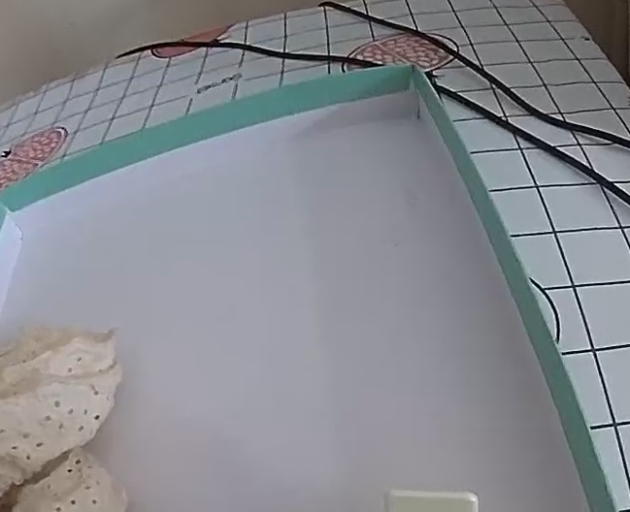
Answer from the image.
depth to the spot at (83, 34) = 52.3 centimetres.
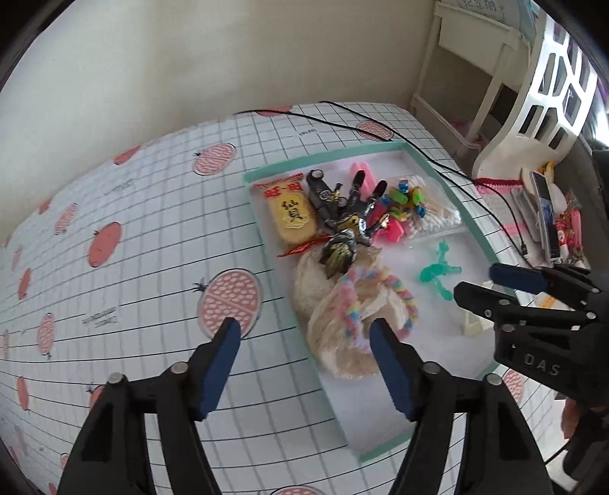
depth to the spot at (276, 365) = 18.2 centimetres.
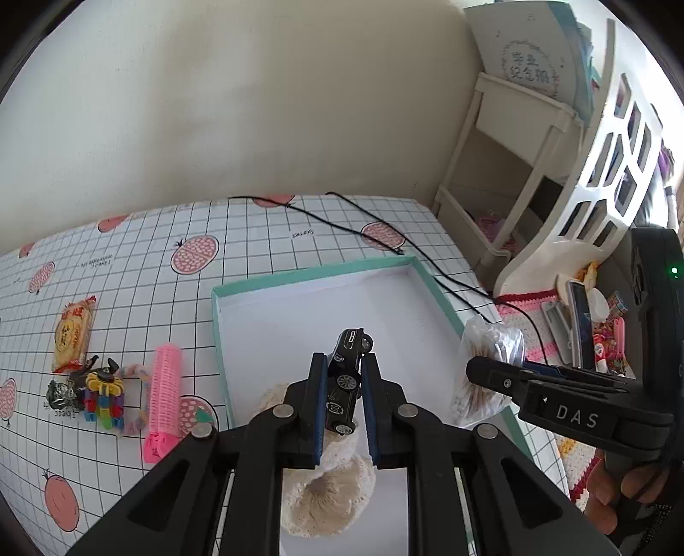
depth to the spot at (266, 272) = 29.1 centimetres.
